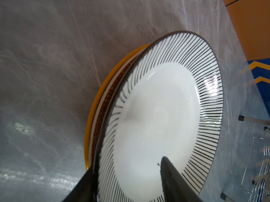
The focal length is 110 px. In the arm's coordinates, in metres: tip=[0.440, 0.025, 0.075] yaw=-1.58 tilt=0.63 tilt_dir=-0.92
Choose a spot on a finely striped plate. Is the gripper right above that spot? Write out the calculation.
Finely striped plate: at (158, 105)
Where the gripper would land: (110, 136)
Offset right in the image ≈ 0.057 m
Offset up in the image ≈ 0.038 m
Image right, in the arm's axes = (cos(yaw), sin(yaw)) = (cos(-1.58), sin(-1.58)) = (-0.009, -1.000)
Image up, in the arm's axes = (-sin(yaw), cos(yaw)) = (1.000, -0.009)
Move = offset right * image right + offset up * image up = 0.057 * (-0.009, -1.000) + 0.038 * (1.000, -0.009) = (0.037, -0.057) m
Goal = tip + move = (0.440, 0.025) + (0.037, -0.057) = (0.477, -0.032) m
Length of the move = sqrt(0.037^2 + (-0.057)^2) = 0.068 m
Lined up (within 0.02 m)? 0.068 >= 0.02, so no
